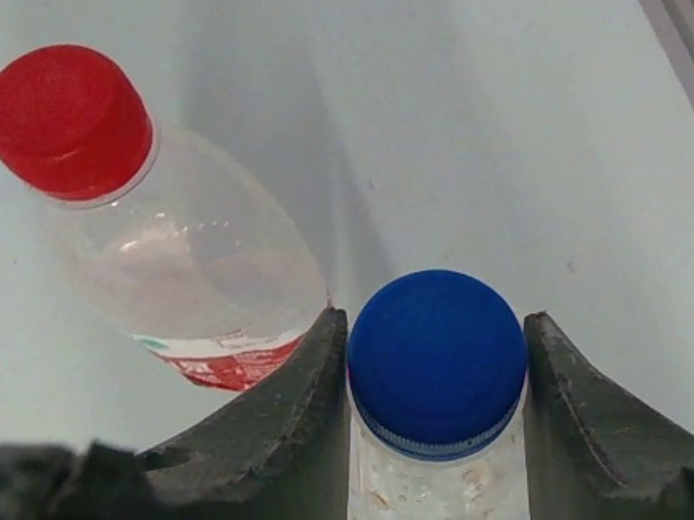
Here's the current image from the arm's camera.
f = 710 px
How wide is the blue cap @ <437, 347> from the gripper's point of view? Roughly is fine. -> I'd estimate 3 centimetres.
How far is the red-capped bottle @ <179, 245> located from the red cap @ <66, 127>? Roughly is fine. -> Looks like 6 centimetres.
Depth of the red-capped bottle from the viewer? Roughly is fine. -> I'd estimate 21 centimetres.
